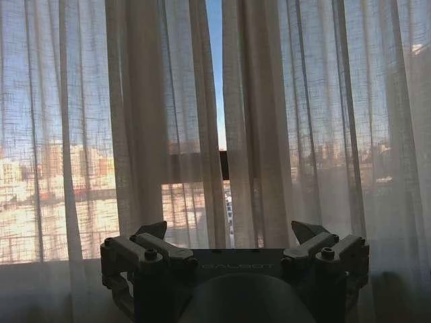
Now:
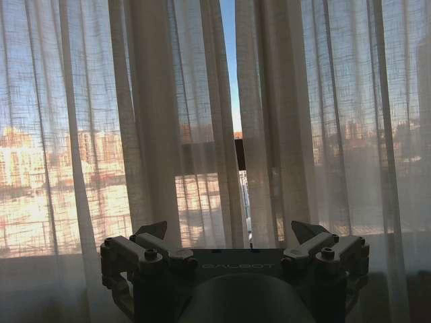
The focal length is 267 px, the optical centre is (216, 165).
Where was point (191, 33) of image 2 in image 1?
[182, 53]
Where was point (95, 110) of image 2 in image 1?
[88, 119]
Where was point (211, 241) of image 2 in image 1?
[195, 245]
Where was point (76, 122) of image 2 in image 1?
[69, 129]
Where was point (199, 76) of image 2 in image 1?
[188, 91]
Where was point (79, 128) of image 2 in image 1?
[72, 135]
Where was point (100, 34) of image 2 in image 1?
[97, 49]
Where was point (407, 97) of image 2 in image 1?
[370, 117]
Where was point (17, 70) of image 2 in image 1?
[12, 78]
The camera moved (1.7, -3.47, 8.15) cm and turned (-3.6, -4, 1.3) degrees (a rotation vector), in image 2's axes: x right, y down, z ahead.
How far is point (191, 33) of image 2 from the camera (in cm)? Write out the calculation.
In image 1: (182, 53)
Lens distortion: small
Corrected for the turn = (182, 53) rotated by (3.6, 4, -1.3) degrees = (197, 34)
Parallax in x = 197 - 191 = 6 px, too small to triangulate
Estimated depth ≈ 98.1 cm
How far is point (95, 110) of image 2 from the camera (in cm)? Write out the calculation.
In image 1: (88, 119)
Lens distortion: small
Corrected for the turn = (88, 119) rotated by (3.6, 4, -1.3) degrees = (108, 106)
Parallax in x = 108 - 95 = 13 px
Pixels from centre = 108 - 216 = -108 px
Depth = (focal length * move right - pixels from centre * move ahead) / parallax = (267 * 1.7 - (-108) * 8.15) / 13 = (453.9 - (-880.2)) / 13 = 1334.1 / 13 = 102.6 cm
